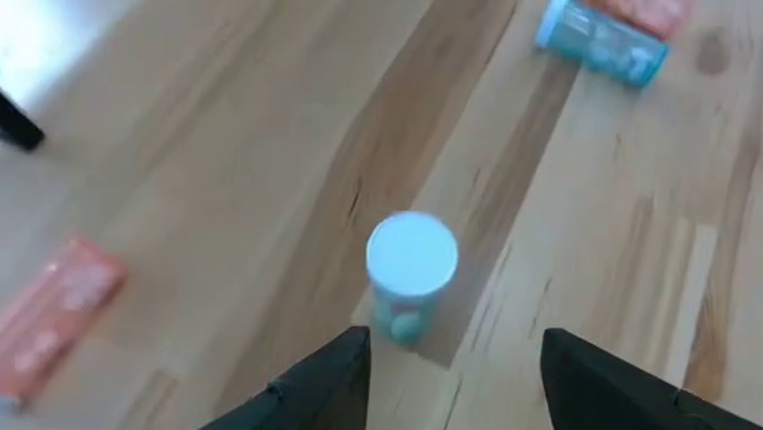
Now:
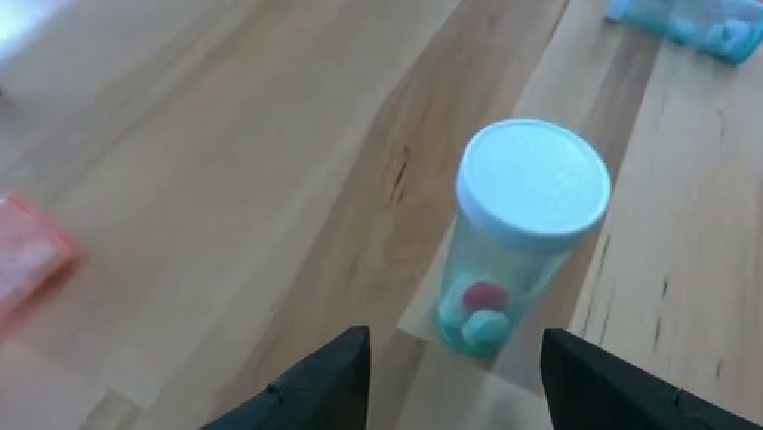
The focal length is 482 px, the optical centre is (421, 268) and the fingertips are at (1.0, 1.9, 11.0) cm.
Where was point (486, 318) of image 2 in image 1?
[406, 318]
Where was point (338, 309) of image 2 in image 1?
[310, 308]
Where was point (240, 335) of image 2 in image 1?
[241, 331]
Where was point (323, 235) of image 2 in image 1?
[297, 253]
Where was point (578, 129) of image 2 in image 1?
[497, 159]
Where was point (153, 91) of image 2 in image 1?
[163, 133]
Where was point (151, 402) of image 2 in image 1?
[185, 378]
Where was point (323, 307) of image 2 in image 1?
[299, 308]
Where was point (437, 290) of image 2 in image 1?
[374, 297]
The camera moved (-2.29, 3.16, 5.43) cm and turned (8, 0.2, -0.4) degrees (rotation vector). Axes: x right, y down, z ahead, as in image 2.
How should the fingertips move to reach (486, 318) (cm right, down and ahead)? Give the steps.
Same point in image 1: (406, 318)
Lens distortion: small
Without the rotation = (406, 318) rotated by (-8, -0.2, 0.4) degrees = (403, 387)
Disparity in x = 403 - 486 = -83 px
Pixels from centre = 403 - 421 = -18 px
Depth = (focal length × move right - pixels from centre × move ahead) / disparity = (482 × (-2.29) - (-18) × 5.43) / (-83) = (-1103.78 - (-97.74)) / (-83) = -1006.04 / (-83) = 12.1 cm
Right of the camera = (x - centre x) × depth / focal length = (486 - 421) × 12.1 / 482 = 1.6 cm
Down from the camera = (y - centre y) × depth / focal length = (318 - 268) × 12.1 / 482 = 1.3 cm
Offset = (right, down, depth) - fingertips = (1.6, 1.3, 12.1) - (1.0, 1.9, 11.0) = (0.6, -0.6, 1.1) cm
Between the fingers? maybe
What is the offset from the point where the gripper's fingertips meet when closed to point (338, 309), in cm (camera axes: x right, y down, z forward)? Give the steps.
Same point in image 1: (310, 308)
Lens distortion: small
Without the rotation = (310, 308) rotated by (-8, -0.2, 0.4) degrees = (305, 376)
Disparity in y = 376 - 309 = 67 px
Pixels from centre = 376 - 268 = 108 px
Depth = (focal length × move down - pixels from centre × move ahead) / disparity = (482 × 3.16 - 108 × 5.43) / 67 = (1523.12 - 586.44) / 67 = 936.68 / 67 = 14.0 cm
Right of the camera = (x - centre x) × depth / focal length = (338 - 421) × 14.0 / 482 = -2.4 cm
Down from the camera = (y - centre y) × depth / focal length = (309 - 268) × 14.0 / 482 = 1.2 cm
Offset = (right, down, depth) - fingertips = (-2.4, 1.2, 14.0) - (1.0, 1.9, 11.0) = (-3.4, -0.7, 3.0) cm
Between the fingers? no
